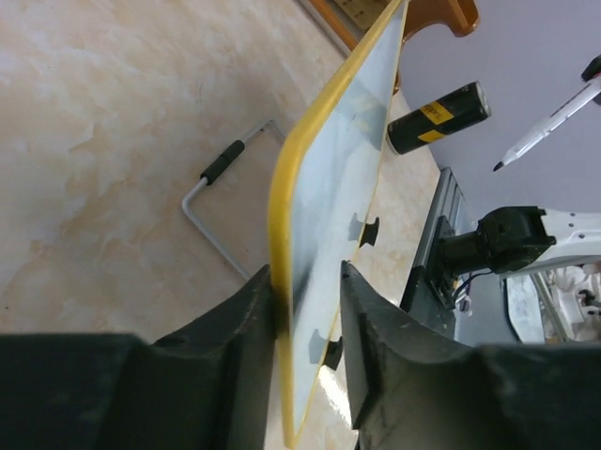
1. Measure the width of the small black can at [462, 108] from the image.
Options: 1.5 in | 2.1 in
2.1 in
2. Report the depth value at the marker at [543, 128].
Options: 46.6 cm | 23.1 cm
23.1 cm
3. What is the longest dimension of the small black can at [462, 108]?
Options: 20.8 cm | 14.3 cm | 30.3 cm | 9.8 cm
14.3 cm
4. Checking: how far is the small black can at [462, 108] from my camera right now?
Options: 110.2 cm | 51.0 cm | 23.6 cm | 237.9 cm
51.0 cm
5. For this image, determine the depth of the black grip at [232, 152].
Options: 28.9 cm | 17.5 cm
28.9 cm
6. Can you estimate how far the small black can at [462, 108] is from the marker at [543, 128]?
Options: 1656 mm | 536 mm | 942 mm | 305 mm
305 mm
